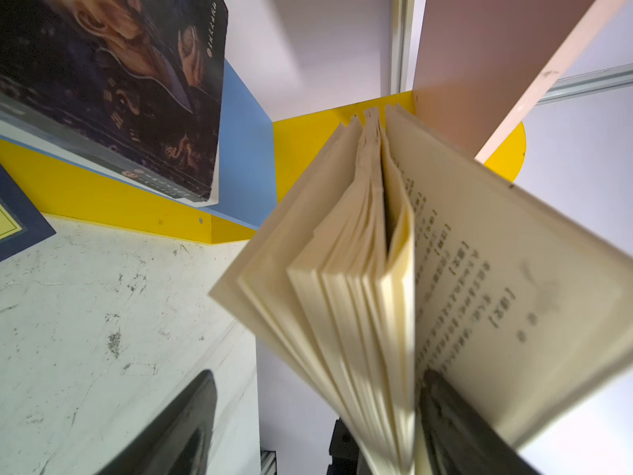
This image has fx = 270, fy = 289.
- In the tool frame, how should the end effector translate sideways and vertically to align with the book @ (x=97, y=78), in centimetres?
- 9 centimetres left, 9 centimetres up
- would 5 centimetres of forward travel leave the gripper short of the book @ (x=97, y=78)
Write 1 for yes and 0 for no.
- 1
